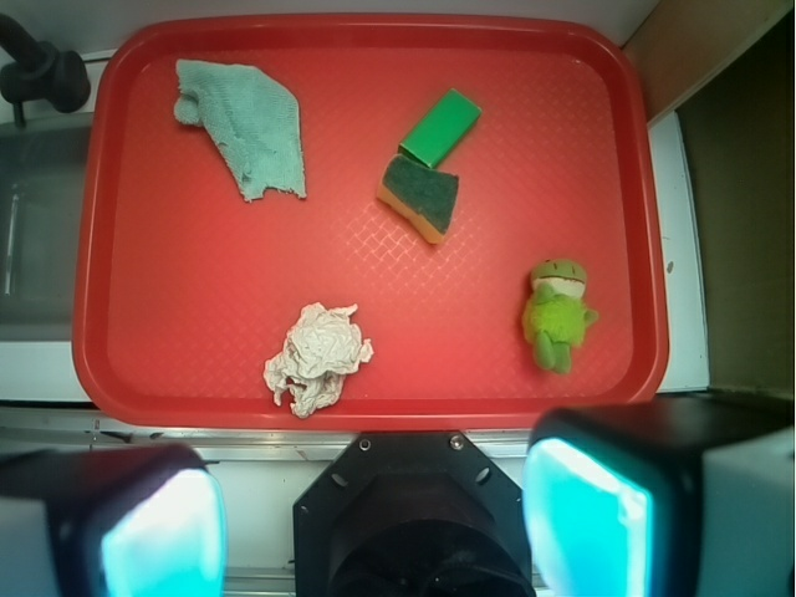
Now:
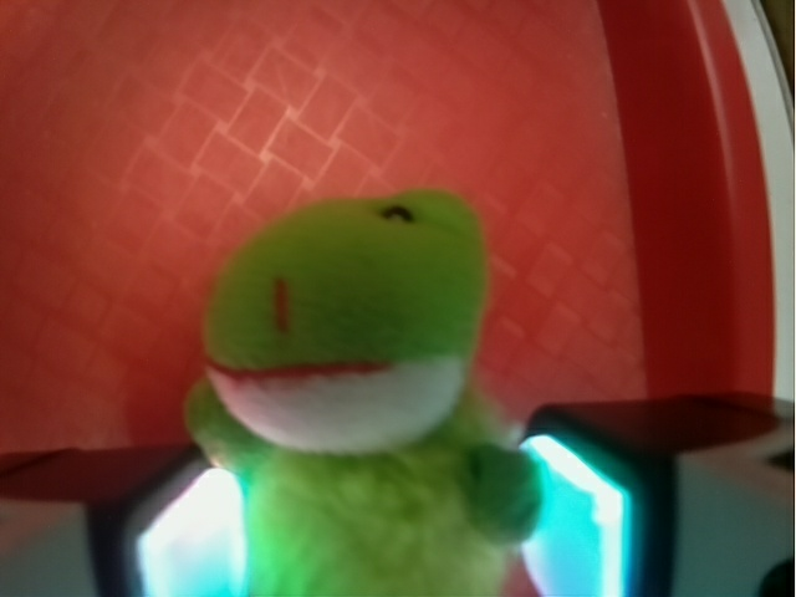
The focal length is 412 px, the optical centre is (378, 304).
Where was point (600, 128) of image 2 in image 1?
[623, 252]
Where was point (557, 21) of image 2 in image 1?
[614, 225]
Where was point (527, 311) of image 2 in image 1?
[600, 295]
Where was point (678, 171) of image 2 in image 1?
[642, 264]
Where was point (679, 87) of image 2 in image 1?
[643, 244]
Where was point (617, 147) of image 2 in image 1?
[628, 257]
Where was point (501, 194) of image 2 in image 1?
[596, 263]
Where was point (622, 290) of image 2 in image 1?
[627, 296]
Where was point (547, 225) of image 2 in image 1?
[607, 273]
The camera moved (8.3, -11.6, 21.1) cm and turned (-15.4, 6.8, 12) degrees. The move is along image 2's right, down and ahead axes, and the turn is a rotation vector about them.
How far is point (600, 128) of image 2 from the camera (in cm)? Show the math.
In image 1: (623, 252)
Lens distortion: too large to triangulate
Depth by eye ~ 7.5 cm
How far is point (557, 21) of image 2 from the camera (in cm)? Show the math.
In image 1: (614, 225)
Lens distortion: too large to triangulate
Depth by eye ~ 7.0 cm
